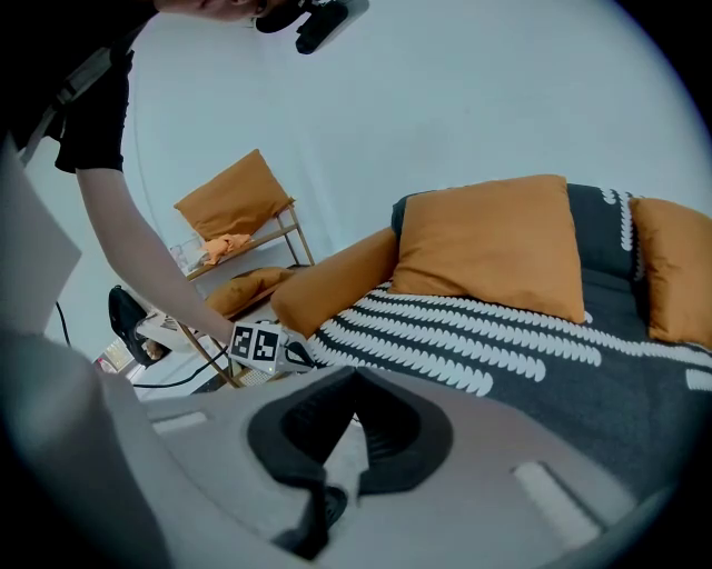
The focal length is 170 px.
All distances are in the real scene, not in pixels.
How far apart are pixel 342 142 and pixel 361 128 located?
0.446 feet

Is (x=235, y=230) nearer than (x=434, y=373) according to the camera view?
No

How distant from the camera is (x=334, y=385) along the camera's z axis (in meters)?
0.08

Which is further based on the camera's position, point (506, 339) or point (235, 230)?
point (235, 230)

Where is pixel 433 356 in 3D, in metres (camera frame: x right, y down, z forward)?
(0.144, 0.144, 0.292)

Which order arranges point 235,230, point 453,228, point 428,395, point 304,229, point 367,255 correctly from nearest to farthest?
1. point 428,395
2. point 453,228
3. point 367,255
4. point 235,230
5. point 304,229

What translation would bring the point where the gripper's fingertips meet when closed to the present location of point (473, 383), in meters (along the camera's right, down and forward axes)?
(0.195, 0.114, 0.111)

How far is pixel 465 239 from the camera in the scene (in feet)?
1.25

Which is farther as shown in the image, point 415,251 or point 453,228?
point 415,251

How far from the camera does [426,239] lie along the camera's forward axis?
0.46 metres

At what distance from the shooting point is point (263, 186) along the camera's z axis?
76.7 cm

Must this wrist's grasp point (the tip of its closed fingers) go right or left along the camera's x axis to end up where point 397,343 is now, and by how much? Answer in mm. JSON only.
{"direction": "right", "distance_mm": 94}

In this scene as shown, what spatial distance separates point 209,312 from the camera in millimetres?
240

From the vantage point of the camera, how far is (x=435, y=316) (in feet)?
1.26

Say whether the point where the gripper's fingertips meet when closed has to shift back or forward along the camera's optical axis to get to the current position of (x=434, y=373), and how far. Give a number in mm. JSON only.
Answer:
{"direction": "forward", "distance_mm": 154}

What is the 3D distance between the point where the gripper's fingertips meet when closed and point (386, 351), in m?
0.26

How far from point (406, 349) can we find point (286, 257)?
36.30 inches

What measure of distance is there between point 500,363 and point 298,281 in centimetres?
50.9

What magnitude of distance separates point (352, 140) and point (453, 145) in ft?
1.60

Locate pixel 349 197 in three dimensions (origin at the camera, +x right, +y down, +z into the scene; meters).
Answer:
(-0.047, -0.478, 0.895)

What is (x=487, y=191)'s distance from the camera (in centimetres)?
36.5

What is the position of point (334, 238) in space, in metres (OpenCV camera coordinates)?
(-0.165, -0.299, 1.137)

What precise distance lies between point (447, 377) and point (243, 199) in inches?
41.70

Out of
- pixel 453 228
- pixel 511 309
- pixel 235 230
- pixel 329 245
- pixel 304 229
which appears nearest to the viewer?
pixel 511 309

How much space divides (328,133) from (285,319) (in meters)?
0.96

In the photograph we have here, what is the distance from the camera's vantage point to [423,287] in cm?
46.4

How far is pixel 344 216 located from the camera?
0.99m
